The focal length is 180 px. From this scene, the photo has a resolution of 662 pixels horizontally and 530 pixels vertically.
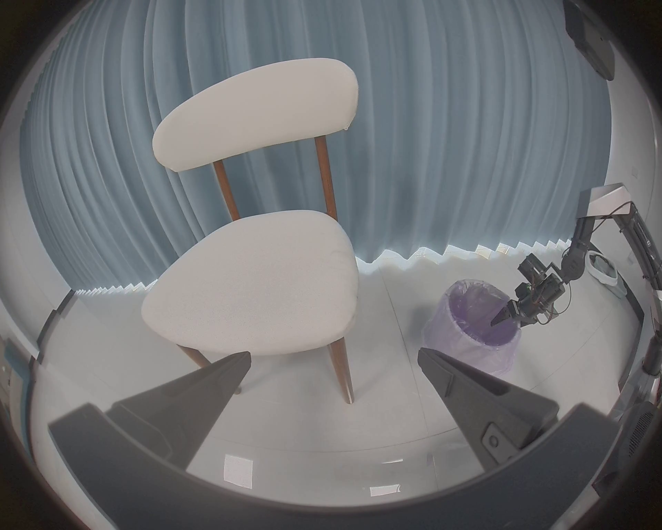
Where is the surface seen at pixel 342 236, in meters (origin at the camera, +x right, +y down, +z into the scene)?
(0.022, -0.055, 0.342)

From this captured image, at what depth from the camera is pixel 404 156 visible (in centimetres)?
62.1

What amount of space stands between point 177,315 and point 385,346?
60.5 cm

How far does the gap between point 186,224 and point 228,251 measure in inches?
24.80

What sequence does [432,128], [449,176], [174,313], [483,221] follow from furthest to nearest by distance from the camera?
[483,221]
[449,176]
[432,128]
[174,313]

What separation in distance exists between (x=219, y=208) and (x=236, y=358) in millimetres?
804

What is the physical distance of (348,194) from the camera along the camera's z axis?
745 millimetres

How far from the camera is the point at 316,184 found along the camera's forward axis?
0.66m

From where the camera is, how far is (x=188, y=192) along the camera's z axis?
0.58m

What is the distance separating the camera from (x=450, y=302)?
0.43m

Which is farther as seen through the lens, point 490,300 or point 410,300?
point 410,300

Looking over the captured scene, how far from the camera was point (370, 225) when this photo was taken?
2.438ft

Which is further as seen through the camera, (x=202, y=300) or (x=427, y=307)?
(x=427, y=307)

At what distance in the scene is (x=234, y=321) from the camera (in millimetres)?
204

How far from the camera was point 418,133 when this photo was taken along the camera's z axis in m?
0.52

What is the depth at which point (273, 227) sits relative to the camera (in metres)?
0.39

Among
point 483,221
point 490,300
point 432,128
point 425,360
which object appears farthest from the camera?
point 483,221

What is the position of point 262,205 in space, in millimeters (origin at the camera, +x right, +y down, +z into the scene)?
(-296, -260, 723)

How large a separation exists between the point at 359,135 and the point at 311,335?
2.137ft

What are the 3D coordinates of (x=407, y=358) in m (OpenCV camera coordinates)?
(0.260, 0.317, 0.542)

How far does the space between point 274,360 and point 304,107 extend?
0.74m

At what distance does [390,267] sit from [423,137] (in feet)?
1.99

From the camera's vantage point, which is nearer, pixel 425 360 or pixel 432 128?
pixel 425 360
